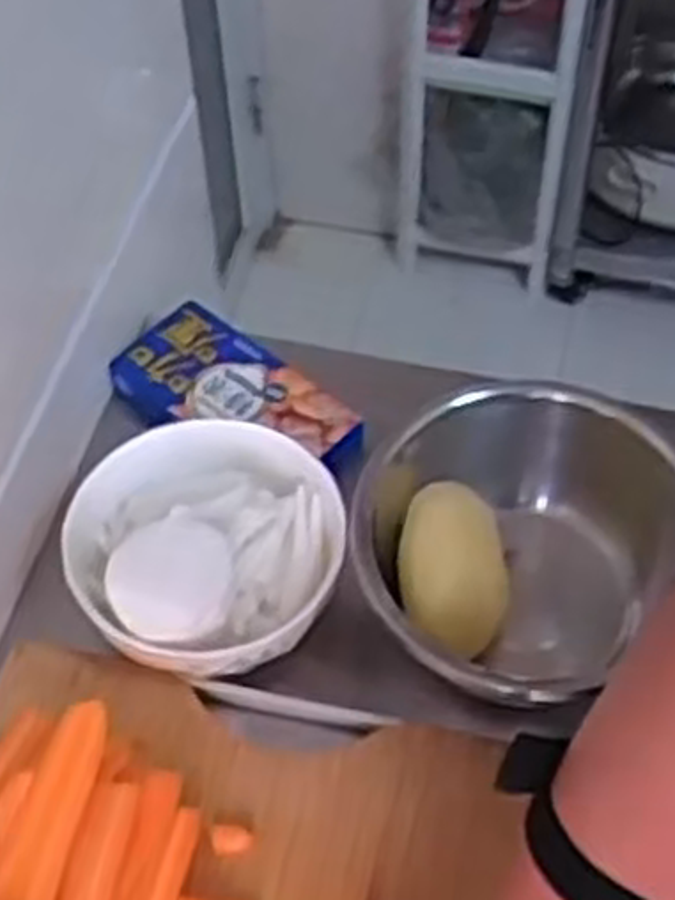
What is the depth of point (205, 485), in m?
0.696
